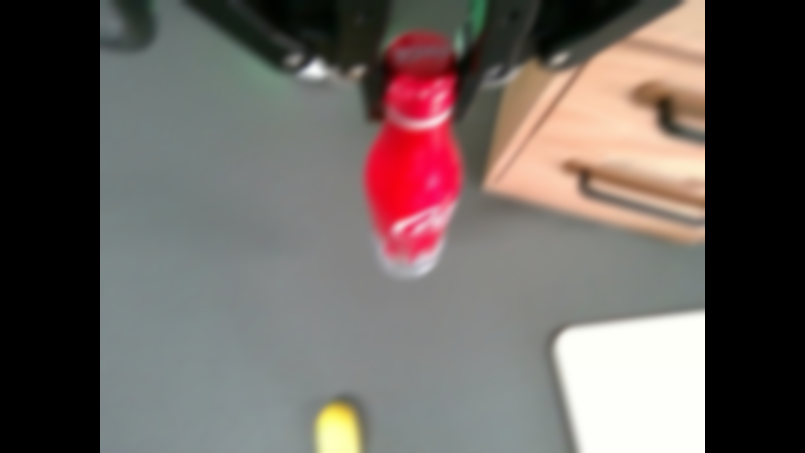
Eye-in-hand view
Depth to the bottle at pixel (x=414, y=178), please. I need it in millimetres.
155 millimeters
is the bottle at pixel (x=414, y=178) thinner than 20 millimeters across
No
